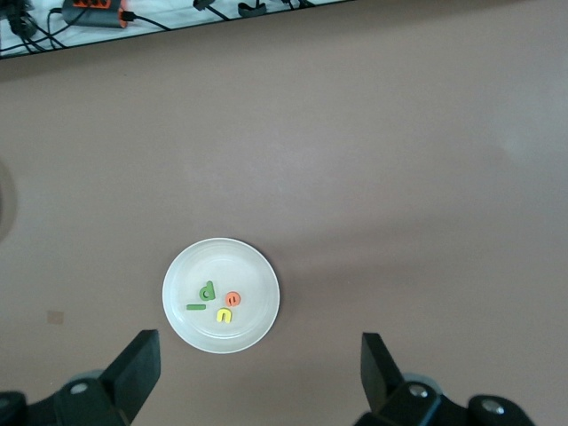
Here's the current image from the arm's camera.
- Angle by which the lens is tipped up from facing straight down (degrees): 3 degrees
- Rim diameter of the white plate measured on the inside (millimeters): 186 mm
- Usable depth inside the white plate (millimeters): 18 mm
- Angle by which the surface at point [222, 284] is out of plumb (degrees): 89 degrees
